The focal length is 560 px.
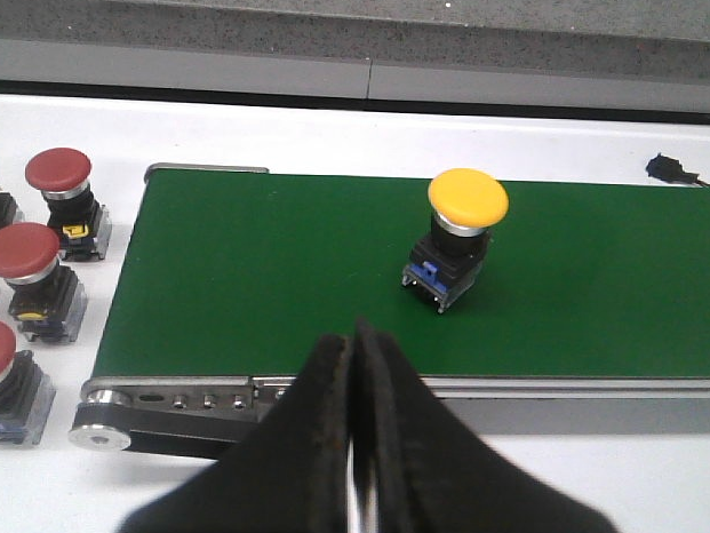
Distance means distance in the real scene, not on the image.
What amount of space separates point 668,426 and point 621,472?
0.046 meters

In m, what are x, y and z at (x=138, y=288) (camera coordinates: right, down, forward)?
(-0.117, 0.012, 0.305)

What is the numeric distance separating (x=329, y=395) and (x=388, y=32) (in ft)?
1.455

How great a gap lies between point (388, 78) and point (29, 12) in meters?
0.305

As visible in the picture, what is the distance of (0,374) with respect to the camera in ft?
0.891

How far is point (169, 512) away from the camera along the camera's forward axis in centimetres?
5.9

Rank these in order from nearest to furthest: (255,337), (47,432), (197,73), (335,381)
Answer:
1. (335,381)
2. (255,337)
3. (47,432)
4. (197,73)

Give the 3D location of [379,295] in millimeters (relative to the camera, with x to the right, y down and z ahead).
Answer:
(14, 16, 316)

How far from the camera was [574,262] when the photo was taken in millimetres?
346

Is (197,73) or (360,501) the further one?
(197,73)

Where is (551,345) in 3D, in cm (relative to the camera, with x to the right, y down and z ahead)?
(10.6, 4.3, 30.6)

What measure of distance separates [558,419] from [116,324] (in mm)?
258

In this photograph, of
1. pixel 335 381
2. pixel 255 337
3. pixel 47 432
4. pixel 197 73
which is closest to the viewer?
pixel 335 381

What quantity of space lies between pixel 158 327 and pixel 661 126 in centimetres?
52.3

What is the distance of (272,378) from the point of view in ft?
0.920

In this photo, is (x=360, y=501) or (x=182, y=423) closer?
(x=360, y=501)

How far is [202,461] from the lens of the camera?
12.53 inches

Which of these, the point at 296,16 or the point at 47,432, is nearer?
the point at 47,432

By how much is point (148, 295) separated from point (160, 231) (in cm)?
4.6

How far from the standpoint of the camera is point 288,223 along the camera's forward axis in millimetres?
345

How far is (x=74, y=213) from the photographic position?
1.202ft

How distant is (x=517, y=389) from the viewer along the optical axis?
29.7 cm

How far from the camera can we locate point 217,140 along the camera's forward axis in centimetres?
49.2
